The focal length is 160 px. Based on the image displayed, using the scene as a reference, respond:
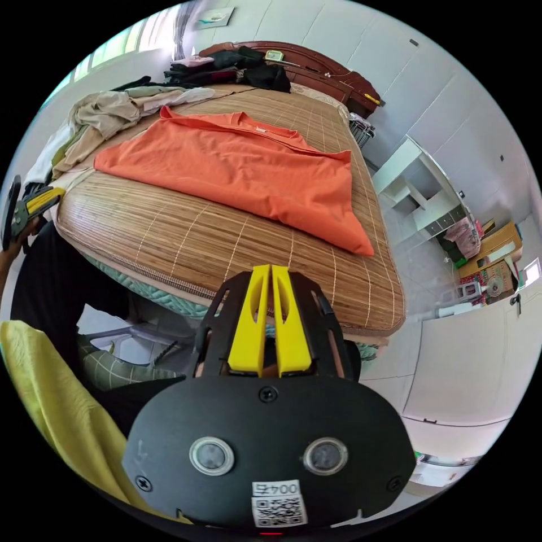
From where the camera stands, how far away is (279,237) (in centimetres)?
22.4

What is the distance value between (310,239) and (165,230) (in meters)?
0.214

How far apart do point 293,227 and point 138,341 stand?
883 millimetres

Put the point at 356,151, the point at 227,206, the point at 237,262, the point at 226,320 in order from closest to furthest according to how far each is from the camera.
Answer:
the point at 226,320 → the point at 237,262 → the point at 227,206 → the point at 356,151

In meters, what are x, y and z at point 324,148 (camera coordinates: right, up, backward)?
(0.194, 0.448, -0.437)

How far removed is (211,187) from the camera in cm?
23.7

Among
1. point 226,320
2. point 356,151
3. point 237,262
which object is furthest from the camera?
point 356,151

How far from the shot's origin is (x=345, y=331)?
0.203 meters

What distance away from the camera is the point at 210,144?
304 mm

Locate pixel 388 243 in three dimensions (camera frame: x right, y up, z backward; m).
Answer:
(0.296, 0.081, -0.328)

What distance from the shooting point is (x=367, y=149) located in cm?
155.6

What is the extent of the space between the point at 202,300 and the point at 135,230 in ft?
0.475

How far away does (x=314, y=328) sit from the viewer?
7.3 centimetres

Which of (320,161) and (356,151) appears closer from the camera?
(320,161)

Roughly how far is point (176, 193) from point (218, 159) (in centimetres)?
14.8

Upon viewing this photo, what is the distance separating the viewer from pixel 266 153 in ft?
1.084

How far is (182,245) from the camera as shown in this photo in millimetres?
181

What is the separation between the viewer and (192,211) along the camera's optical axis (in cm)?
20.4

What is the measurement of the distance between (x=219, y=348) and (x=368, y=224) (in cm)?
40.6

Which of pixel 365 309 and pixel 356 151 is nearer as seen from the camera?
pixel 365 309

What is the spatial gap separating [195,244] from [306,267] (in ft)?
0.501

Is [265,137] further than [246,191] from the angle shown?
Yes

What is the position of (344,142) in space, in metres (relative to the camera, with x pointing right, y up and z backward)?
(0.339, 0.608, -0.526)
